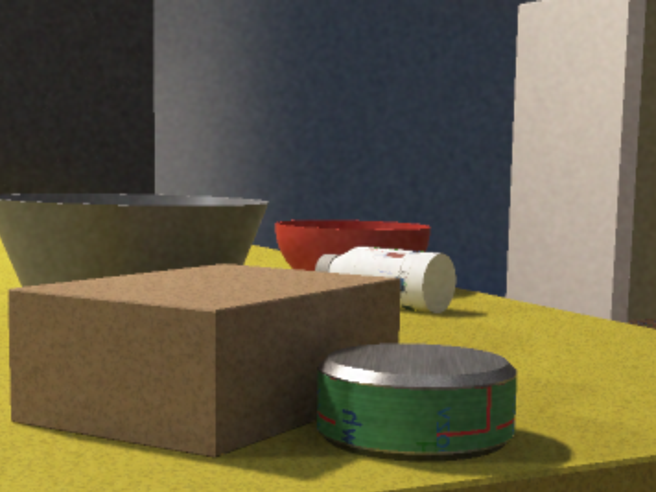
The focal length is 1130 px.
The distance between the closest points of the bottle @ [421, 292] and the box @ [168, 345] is 26.5 cm.
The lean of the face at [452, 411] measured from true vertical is 0°.
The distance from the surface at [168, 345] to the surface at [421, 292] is 43.4 cm.
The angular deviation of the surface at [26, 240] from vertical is 22°.
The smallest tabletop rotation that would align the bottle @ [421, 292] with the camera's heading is 51°.
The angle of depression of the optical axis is 4°.
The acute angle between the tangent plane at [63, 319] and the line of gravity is 0°.
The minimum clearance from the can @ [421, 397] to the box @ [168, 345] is 0.9 cm.
